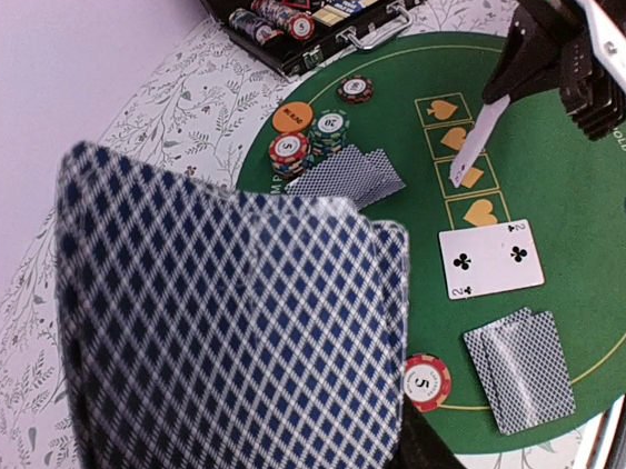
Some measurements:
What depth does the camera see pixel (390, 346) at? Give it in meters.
around 0.071 m
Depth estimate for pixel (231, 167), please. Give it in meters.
around 0.423 m
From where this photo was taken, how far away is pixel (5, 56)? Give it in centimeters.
around 34.8 cm
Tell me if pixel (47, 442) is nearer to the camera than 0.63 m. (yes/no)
yes
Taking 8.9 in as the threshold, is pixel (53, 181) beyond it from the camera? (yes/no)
yes
